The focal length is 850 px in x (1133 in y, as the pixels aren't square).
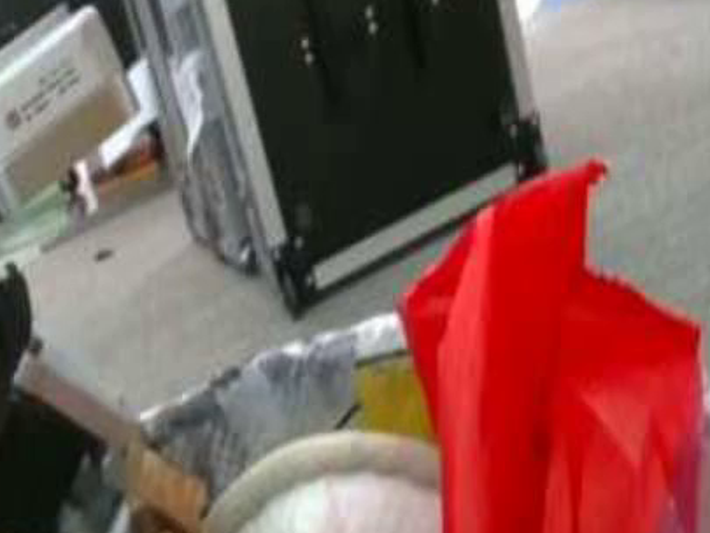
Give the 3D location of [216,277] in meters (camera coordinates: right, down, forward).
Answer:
(-0.273, 0.018, 1.660)

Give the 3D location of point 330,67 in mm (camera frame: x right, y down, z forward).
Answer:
(-39, -226, 1301)

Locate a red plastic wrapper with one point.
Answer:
[546, 518]

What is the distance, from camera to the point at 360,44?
1307mm

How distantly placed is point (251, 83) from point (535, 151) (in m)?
0.469

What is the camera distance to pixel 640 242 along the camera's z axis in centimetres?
109.6

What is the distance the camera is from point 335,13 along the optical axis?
1.291 metres

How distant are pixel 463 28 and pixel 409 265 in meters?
0.288

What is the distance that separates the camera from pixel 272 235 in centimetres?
132.0

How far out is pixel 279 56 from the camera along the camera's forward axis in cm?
128.2

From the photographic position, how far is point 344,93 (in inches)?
51.71

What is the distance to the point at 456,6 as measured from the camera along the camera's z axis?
133.2cm

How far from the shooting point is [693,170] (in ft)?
3.989
